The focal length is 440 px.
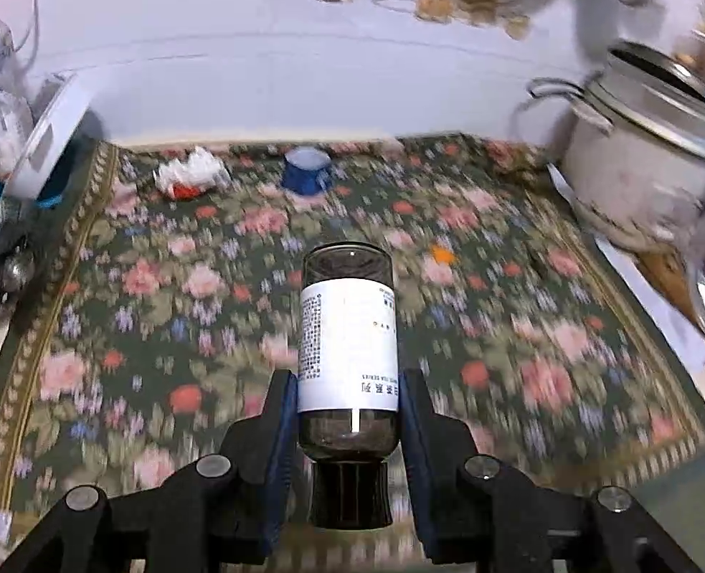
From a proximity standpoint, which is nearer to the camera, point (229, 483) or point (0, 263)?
point (229, 483)

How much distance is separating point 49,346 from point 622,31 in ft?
3.07

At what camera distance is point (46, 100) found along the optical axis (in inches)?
16.31

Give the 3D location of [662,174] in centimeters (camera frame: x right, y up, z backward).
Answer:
(42.1, 14.8, -47.6)

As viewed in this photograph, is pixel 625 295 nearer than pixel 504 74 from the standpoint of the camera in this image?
Yes

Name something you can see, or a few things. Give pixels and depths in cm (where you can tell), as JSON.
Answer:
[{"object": "dark glass bottle", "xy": [348, 355]}, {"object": "floral table", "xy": [177, 313], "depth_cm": 41.7}]

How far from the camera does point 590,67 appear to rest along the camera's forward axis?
23.91 inches

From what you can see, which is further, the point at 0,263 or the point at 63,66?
the point at 63,66

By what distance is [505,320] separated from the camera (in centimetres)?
45.7

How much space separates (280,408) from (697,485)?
470 mm

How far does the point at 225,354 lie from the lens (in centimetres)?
38.9

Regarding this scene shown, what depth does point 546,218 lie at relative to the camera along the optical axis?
0.62 meters

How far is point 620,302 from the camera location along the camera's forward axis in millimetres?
502

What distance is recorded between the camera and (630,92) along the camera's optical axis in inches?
18.52

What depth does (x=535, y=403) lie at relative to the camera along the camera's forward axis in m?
0.38

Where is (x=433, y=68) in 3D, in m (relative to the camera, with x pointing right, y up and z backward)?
(0.121, 0.322, -0.591)

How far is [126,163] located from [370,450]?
1.916 feet

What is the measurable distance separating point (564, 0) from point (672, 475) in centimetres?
66.2
